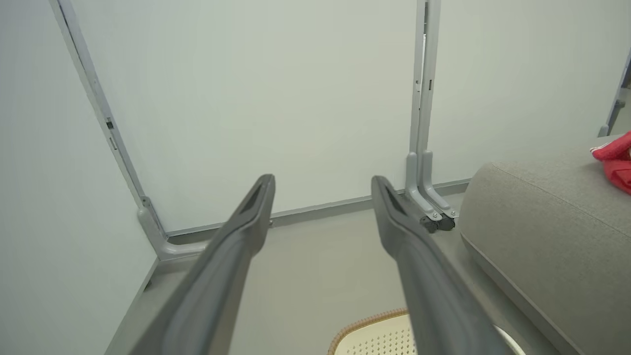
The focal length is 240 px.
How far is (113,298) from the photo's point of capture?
533mm

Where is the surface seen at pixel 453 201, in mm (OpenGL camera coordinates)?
(565, -130, -980)

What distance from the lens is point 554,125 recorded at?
100.0 cm

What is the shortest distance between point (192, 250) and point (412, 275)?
2.767ft

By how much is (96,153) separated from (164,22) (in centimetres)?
37.9

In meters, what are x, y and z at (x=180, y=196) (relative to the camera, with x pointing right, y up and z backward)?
(-0.467, -0.093, -0.821)

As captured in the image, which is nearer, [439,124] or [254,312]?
[254,312]

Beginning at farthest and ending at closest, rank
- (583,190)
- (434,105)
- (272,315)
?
(434,105) > (272,315) > (583,190)

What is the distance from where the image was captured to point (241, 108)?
748 mm

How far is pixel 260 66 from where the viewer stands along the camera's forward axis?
28.06 inches

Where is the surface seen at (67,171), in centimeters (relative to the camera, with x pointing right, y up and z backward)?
(-50.6, -0.5, -46.6)

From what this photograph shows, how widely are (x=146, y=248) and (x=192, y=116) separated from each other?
41.7 cm

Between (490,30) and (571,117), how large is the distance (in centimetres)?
61.3

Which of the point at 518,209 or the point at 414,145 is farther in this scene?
the point at 414,145

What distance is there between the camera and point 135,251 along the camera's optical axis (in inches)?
25.37

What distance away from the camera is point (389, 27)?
739mm

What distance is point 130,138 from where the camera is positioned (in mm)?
717

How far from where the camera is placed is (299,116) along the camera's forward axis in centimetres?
79.4

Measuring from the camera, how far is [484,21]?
78.2 centimetres

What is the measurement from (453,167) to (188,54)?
40.38 inches

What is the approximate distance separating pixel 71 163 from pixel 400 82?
910mm

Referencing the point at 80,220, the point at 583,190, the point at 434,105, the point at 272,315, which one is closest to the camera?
the point at 583,190

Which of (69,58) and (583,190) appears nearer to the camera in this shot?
(583,190)
